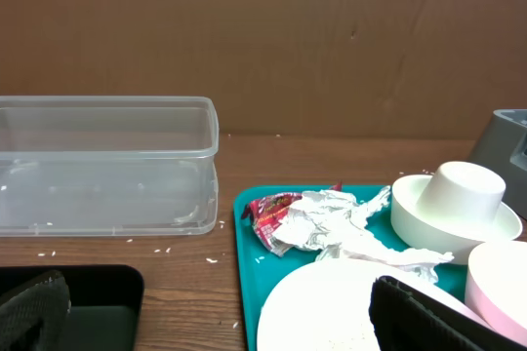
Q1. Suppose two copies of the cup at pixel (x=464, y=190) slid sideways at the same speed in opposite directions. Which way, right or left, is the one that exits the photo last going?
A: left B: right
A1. A

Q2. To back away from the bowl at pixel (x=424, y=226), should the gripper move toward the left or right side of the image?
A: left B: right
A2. A

